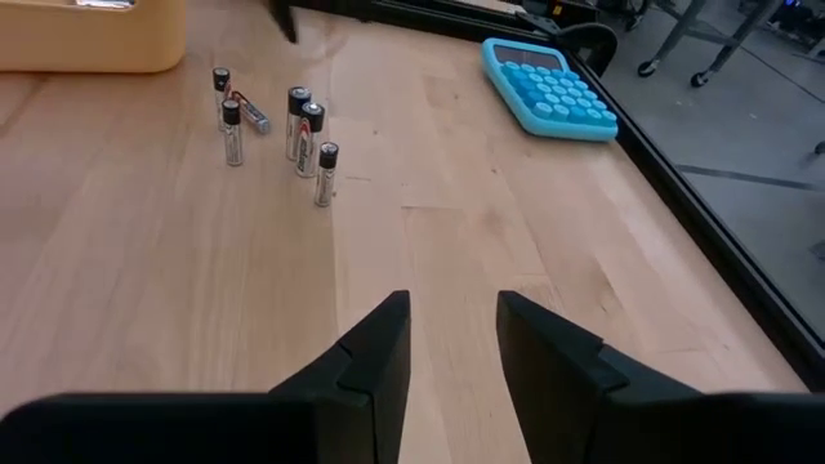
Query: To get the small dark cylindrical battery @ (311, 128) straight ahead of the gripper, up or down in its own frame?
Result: Up
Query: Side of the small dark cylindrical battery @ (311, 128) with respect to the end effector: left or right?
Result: Left
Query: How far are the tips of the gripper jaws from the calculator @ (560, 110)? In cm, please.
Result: Around 33.3 centimetres
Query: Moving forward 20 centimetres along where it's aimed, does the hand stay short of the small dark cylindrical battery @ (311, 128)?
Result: No
